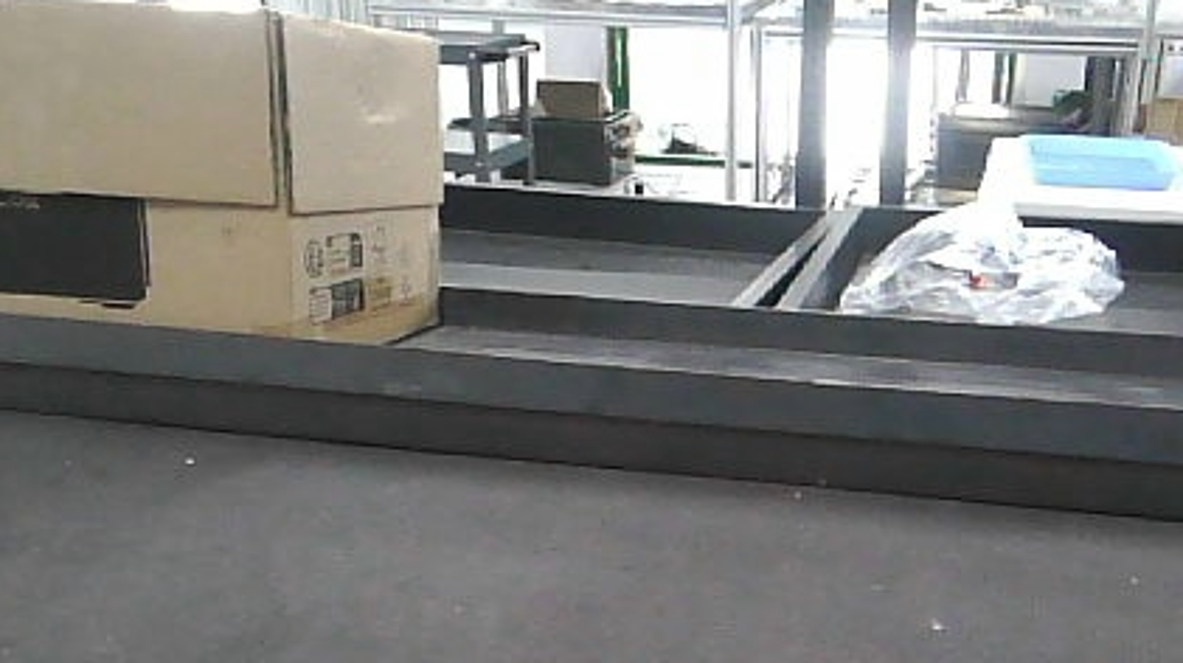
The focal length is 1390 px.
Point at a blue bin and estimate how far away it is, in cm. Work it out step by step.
Position in the image: (1066, 158)
Edge pixels: (1031, 159), (1177, 166)
Span in pixels = √((1177 - 1031)² + (166 - 159)²) = 146 px
Actual span ≈ 22.0 cm
Distance from the camera = focal length · actual span / span in pixels = 1390 · 22.0 / 146 = 209.5 cm
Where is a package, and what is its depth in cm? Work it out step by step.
Position in the image: (147, 164)
Edge pixels: (147, 320), (169, 9)
Span in pixels = √((169 - 147)² + (320 - 9)²) = 312 px
Actual span ≈ 21.8 cm
Distance from the camera = focal length · actual span / span in pixels = 1390 · 21.8 / 312 = 97.1 cm
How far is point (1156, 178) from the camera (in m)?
2.098
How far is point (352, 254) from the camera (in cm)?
107.3
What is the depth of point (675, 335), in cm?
120.1
